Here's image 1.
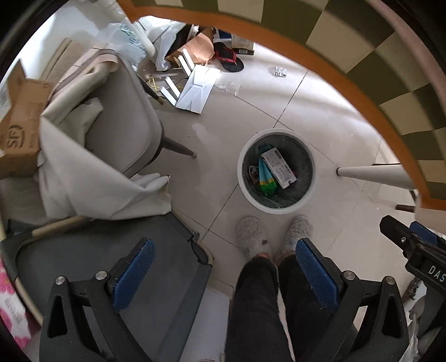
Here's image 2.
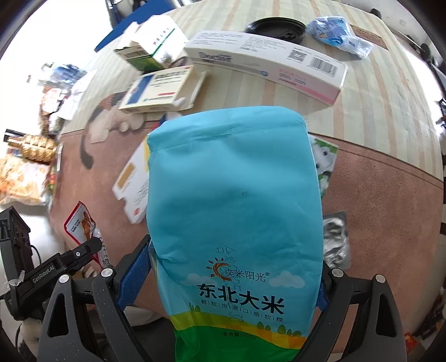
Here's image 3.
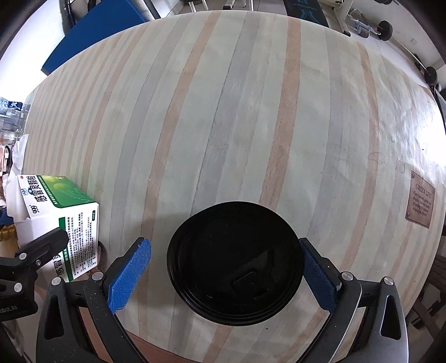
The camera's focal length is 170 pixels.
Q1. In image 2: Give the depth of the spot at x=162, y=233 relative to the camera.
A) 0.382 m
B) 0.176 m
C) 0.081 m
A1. C

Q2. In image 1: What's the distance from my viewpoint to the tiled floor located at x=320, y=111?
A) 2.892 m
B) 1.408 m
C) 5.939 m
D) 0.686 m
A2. D

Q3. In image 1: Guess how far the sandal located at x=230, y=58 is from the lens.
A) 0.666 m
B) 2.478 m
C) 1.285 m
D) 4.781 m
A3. A

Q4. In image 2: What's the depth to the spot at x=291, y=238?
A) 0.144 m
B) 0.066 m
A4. B

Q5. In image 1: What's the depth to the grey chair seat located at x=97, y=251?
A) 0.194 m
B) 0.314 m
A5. B

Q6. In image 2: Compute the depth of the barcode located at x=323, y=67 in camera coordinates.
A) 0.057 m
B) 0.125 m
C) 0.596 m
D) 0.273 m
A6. B

